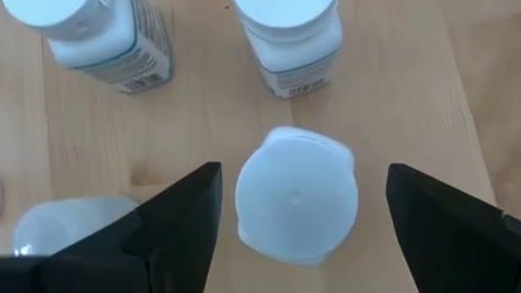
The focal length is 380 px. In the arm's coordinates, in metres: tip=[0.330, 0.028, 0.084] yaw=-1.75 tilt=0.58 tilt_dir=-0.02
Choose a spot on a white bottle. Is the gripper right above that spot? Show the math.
White bottle: at (297, 194)
Going straight down, the gripper lands at: (306, 183)
Gap right in the image: about -0.003 m
Gap up in the image: about -0.004 m
Image right, in the arm's axes = (cos(yaw), sin(yaw)) = (cos(-1.75), sin(-1.75)) = (-0.178, -0.984)
Image up, in the arm's axes = (-sin(yaw), cos(yaw)) = (0.984, -0.178)
Move = gap right * image right + gap up * image up = -0.003 * (-0.178, -0.984) + (-0.004) * (0.984, -0.178) = (-0.003, 0.004) m
Target = tip + move = (0.330, 0.028) + (-0.003, 0.004) = (0.327, 0.032) m
Distance to move = sqrt((-0.003)^2 + 0.004^2) = 0.005 m
Lined up (within 0.02 m)? 0.005 < 0.02, so yes
